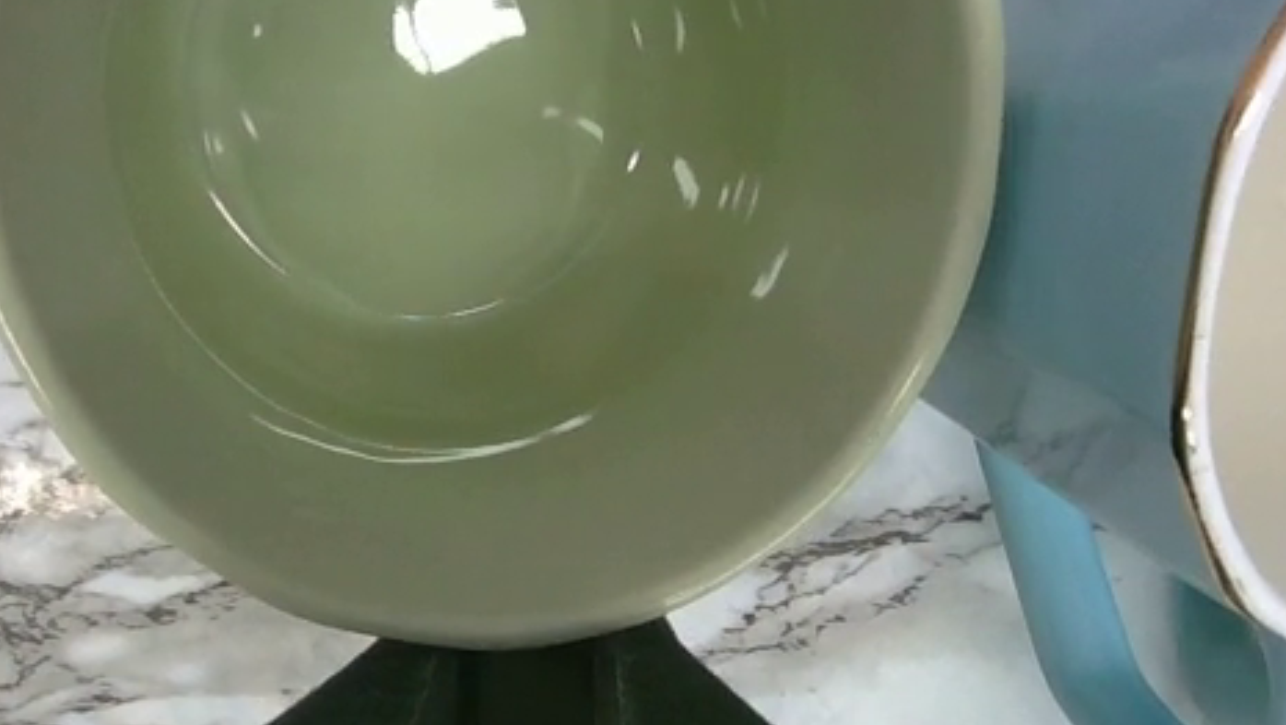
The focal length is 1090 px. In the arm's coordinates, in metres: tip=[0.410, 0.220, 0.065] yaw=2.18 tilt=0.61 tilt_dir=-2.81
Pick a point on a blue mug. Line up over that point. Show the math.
Blue mug: at (1204, 363)
Going straight down, the gripper lands at: (543, 581)
Offset right in the picture ≈ 0.041 m
Offset up in the picture ≈ 0.043 m
Picture right, in the arm's axes = (cos(yaw), sin(yaw)) = (cos(2.18), sin(2.18)) = (-0.572, 0.820)
Picture up, in the arm's axes = (-sin(yaw), cos(yaw)) = (-0.820, -0.572)
Move = offset right × picture right + offset up × picture up = 0.041 × (-0.572, 0.820) + 0.043 × (-0.820, -0.572) = (-0.059, 0.009) m
Goal = tip + move = (0.410, 0.220) + (-0.059, 0.009) = (0.351, 0.229) m
Length of the move = √((-0.059)² + 0.009²) = 0.060 m
Lined up already (within 0.02 m)? 0.060 ≥ 0.02, so no
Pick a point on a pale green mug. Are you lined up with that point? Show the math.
Pale green mug: at (474, 156)
Going straight down, the gripper lands at: (543, 581)
Offset right in the picture ≈ -0.004 m
Offset up in the picture ≈ 0.055 m
Picture right, in the arm's axes = (cos(yaw), sin(yaw)) = (cos(2.18), sin(2.18)) = (-0.572, 0.820)
Picture up, in the arm's axes = (-sin(yaw), cos(yaw)) = (-0.820, -0.572)
Move = offset right × picture right + offset up × picture up = -0.004 × (-0.572, 0.820) + 0.055 × (-0.820, -0.572) = (-0.043, -0.035) m
Goal = tip + move = (0.410, 0.220) + (-0.043, -0.035) = (0.367, 0.185) m
Length of the move = √((-0.043)² + (-0.035)²) = 0.055 m
Lined up (within 0.02 m)? 0.055 ≥ 0.02, so no
